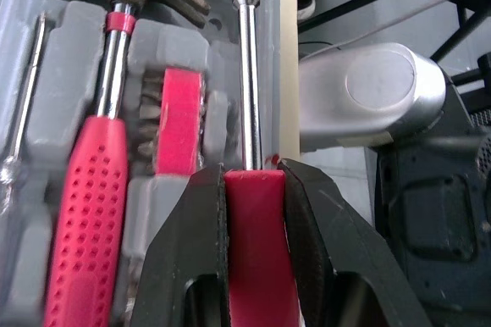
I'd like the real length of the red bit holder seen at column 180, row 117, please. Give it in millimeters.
I'd guess 43 mm.
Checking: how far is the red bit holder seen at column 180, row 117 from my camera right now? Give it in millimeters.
Estimated at 129 mm.
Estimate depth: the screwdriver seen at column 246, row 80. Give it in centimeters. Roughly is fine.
Close to 10 cm.
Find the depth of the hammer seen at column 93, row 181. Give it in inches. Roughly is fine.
4 in or so.
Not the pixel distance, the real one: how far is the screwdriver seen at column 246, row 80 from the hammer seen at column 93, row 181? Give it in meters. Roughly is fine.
Around 0.06 m, point to point.
